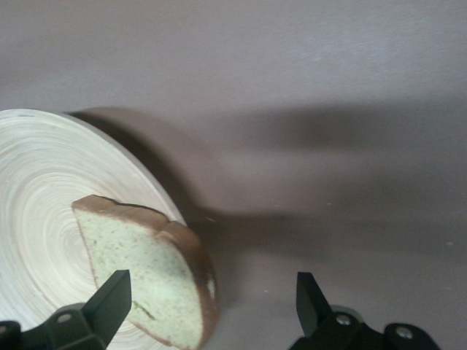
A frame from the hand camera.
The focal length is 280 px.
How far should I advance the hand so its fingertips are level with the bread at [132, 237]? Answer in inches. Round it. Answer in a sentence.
Only counting the approach direction, the bread at [132, 237] is forward of the fingertip plane by 2 inches.
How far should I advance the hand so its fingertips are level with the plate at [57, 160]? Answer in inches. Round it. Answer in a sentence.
Only counting the approach direction, the plate at [57, 160] is forward of the fingertip plane by 3 inches.
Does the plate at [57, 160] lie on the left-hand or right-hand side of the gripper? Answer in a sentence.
To grasp the plate at [57, 160], the jaws have to slide left.
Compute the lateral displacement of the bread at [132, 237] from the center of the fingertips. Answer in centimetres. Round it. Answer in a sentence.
The horizontal offset in the image from the tool tip to the bread at [132, 237] is 7 centimetres left.
